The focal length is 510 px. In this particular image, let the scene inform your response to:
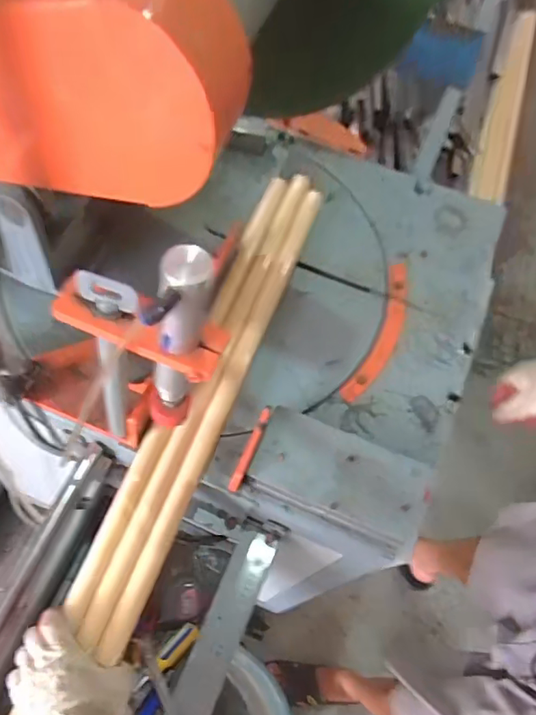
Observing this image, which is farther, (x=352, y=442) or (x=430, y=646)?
(x=430, y=646)

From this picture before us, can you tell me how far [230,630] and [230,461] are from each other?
217 millimetres

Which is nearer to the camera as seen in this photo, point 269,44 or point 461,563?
point 269,44

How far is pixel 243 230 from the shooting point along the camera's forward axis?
847mm

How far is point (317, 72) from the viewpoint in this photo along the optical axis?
64.2 cm

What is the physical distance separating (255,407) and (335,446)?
0.114 m

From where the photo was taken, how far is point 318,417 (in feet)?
2.332

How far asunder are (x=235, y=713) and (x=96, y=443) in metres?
0.741

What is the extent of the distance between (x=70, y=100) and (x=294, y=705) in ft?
3.863

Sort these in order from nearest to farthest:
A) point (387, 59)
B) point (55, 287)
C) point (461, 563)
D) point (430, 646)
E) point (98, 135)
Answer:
point (98, 135), point (387, 59), point (55, 287), point (461, 563), point (430, 646)

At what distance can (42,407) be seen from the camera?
0.629 m

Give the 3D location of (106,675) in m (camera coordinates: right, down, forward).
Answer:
(-0.158, 0.319, 0.433)

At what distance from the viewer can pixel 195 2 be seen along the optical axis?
379mm

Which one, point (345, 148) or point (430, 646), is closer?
point (345, 148)

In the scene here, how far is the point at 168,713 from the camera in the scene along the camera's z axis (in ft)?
1.700

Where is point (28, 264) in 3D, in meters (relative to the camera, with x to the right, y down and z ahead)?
(-0.330, -0.119, 0.701)

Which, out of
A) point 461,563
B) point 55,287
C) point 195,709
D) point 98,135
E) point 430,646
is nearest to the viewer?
point 98,135

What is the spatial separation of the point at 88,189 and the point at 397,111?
5.771 feet

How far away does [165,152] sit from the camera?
428mm

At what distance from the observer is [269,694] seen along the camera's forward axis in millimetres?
1024

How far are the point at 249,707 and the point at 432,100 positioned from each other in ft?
6.272

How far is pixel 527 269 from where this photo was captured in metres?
2.185

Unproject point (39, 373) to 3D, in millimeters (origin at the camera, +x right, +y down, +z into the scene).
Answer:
(-302, 24, 646)
